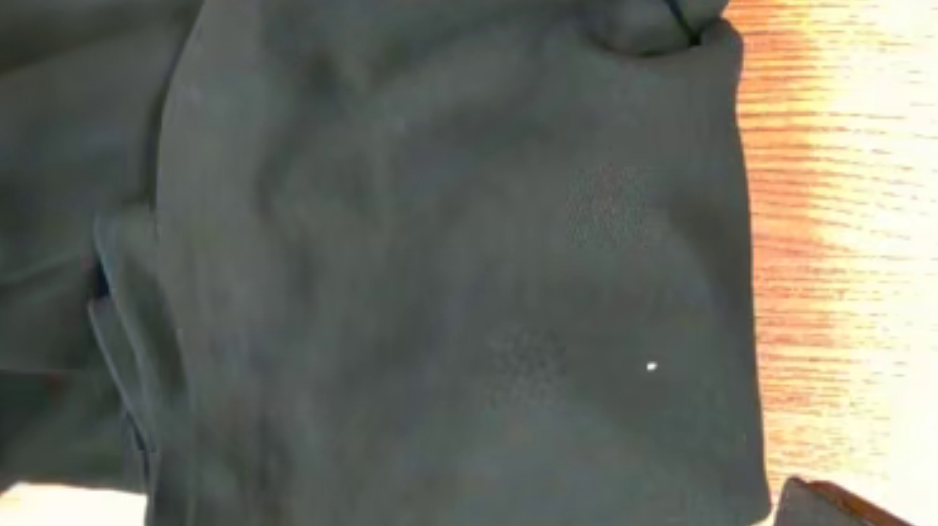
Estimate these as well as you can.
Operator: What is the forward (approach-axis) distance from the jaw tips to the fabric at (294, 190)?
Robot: roughly 4.2 inches
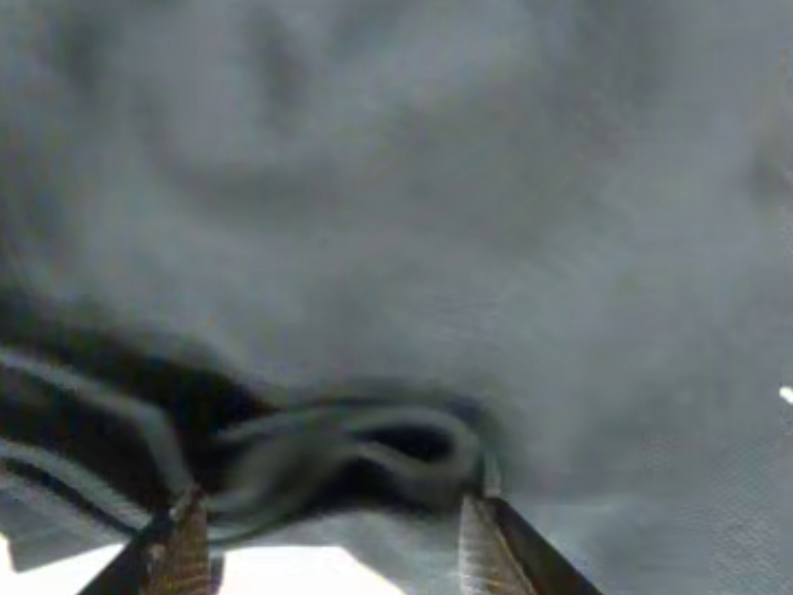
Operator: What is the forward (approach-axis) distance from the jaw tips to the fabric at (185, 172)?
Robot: roughly 1.7 inches
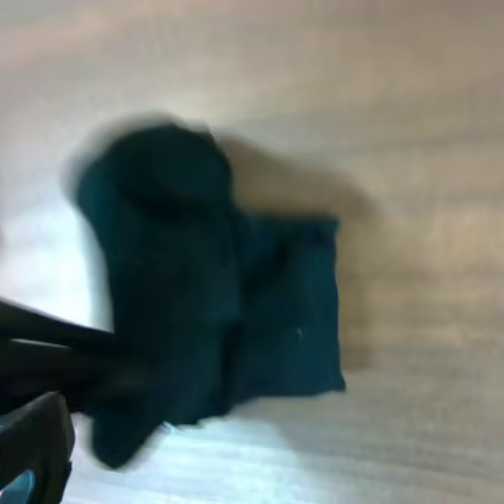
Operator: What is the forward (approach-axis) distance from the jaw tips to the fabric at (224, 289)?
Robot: roughly 7.8 inches
